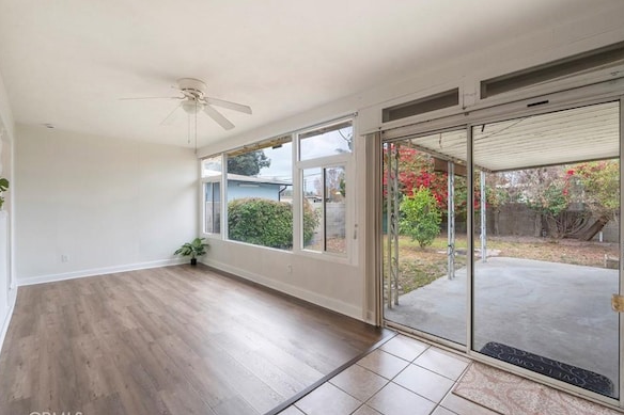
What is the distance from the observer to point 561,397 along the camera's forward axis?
210 centimetres

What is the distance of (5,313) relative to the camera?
10.2 ft

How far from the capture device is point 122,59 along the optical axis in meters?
2.44

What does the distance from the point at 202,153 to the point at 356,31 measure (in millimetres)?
5053

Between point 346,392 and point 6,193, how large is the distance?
470cm

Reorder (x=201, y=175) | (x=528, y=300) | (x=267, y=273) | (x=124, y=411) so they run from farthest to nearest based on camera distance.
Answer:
(x=201, y=175) > (x=267, y=273) > (x=528, y=300) > (x=124, y=411)

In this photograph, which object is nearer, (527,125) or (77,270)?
(527,125)

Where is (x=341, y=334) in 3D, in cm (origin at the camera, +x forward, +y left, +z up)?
(301, -29, -130)

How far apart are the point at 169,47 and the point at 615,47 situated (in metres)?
3.21

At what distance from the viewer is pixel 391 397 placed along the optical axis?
2.08m

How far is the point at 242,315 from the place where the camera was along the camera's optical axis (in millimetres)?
3466

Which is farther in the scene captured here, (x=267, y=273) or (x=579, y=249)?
(x=267, y=273)

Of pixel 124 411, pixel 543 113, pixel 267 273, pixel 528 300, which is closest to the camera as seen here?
pixel 124 411

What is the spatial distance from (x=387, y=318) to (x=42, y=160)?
19.5 ft

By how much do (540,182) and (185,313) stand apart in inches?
153

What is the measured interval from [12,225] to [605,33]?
692 centimetres

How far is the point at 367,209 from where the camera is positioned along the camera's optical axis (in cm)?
328

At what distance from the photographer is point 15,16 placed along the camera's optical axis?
6.16ft

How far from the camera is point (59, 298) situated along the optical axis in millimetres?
4005

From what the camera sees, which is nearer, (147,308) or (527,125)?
(527,125)

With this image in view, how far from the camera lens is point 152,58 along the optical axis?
2.44 meters

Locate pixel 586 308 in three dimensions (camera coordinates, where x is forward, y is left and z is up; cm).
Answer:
(269, -244, -90)

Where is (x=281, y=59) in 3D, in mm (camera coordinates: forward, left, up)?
(2521, 273, 1314)
